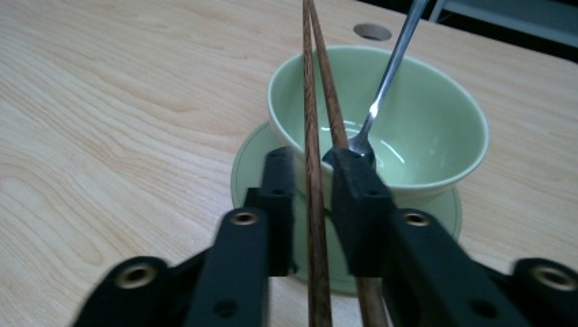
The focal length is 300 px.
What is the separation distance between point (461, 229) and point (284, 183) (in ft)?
0.540

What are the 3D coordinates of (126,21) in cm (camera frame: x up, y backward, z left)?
(17.2, -35.6, 19.6)

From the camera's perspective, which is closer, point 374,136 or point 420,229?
point 420,229

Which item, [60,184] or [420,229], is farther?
[60,184]

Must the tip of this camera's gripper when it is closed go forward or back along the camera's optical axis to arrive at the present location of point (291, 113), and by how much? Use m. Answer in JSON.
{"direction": "forward", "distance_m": 0.085}

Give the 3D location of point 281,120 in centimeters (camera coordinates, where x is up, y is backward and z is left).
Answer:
(2.6, -17.9, 0.4)

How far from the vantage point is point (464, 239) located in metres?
0.190

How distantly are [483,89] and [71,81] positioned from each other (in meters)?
0.407

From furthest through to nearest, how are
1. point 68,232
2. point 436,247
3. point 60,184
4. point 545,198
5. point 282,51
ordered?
point 282,51, point 545,198, point 60,184, point 68,232, point 436,247

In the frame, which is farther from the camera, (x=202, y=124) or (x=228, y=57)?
(x=228, y=57)

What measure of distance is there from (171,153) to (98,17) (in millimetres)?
261

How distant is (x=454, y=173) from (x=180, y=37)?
12.50 inches

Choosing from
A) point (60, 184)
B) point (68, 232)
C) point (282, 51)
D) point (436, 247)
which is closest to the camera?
point (436, 247)

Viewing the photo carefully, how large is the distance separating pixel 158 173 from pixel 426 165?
0.183 meters

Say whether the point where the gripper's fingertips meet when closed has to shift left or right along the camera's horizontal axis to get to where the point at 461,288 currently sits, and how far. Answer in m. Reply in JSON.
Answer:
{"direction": "right", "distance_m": 0.022}

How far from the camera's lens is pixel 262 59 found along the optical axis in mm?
319

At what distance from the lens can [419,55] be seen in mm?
348

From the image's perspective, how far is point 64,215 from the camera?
182 millimetres

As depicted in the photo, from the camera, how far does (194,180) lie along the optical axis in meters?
0.206

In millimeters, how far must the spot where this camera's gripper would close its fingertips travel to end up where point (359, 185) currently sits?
34

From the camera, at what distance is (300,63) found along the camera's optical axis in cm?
19.1

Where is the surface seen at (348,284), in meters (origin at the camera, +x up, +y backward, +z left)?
(-0.066, -0.162, -0.033)

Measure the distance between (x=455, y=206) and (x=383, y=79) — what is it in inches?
3.92

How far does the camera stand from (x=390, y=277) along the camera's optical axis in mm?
72

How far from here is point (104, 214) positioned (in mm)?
184

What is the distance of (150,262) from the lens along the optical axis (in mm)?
63

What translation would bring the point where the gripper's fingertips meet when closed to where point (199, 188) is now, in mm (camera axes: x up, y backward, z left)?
(-11, -89, 69)
